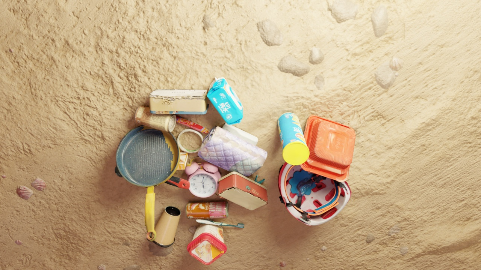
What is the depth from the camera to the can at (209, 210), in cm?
122.7
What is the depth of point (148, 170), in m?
1.001
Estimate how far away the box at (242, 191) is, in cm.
114.2
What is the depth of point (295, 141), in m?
0.969
